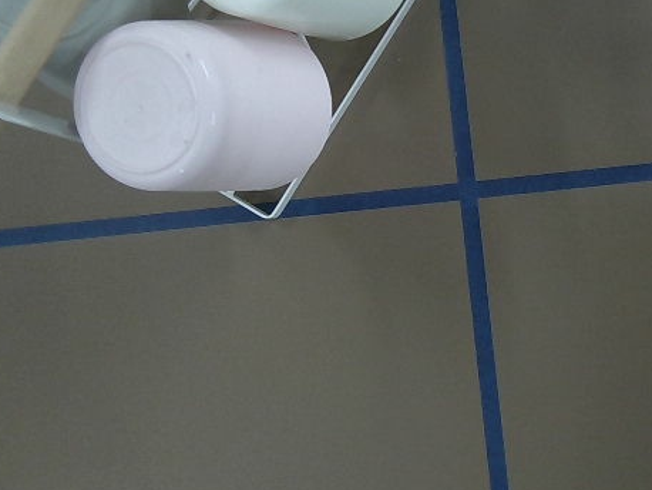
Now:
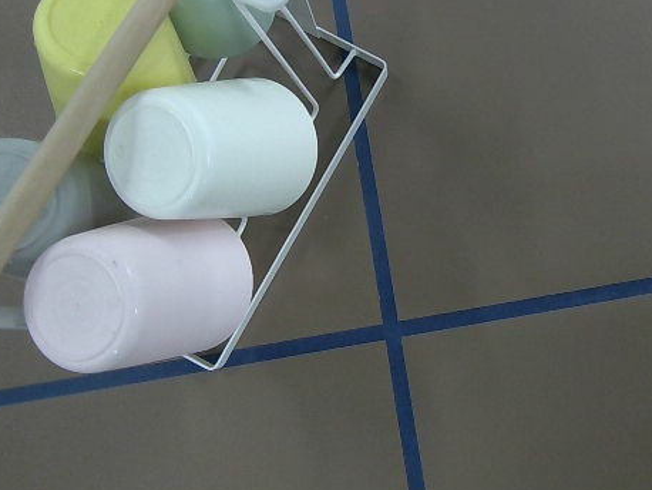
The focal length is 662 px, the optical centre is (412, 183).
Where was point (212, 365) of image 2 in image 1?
[268, 214]
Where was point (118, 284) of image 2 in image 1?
[193, 83]
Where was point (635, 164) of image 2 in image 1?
out of view
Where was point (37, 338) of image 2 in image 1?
[90, 145]
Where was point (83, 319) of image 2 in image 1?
[148, 125]
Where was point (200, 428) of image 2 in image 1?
[251, 280]
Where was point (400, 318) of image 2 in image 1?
[478, 178]
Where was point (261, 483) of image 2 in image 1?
[316, 342]
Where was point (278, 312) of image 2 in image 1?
[341, 162]
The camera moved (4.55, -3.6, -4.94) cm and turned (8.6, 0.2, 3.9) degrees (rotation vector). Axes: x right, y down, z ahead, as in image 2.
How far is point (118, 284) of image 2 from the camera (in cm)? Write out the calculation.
Same point in image 1: (193, 83)
Lens distortion: small
With the camera's turn undone = (193, 83) rotated by (-8.6, -0.2, -3.9) degrees = (190, 198)
Shift in y = 198 - 284 = -86 px
Pixels from centre = 198 - 183 = 15 px
Depth = (focal length * move down - pixels from centre * move ahead) / shift = (662 * (-3.6) - 15 * (-4.94)) / (-86) = (-2383.2 - (-74.1)) / (-86) = -2309.1 / (-86) = 26.8 cm
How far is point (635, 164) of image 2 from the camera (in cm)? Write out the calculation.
Same point in image 1: out of view, so can't triangulate
Depth by eye ≈ 44.2 cm
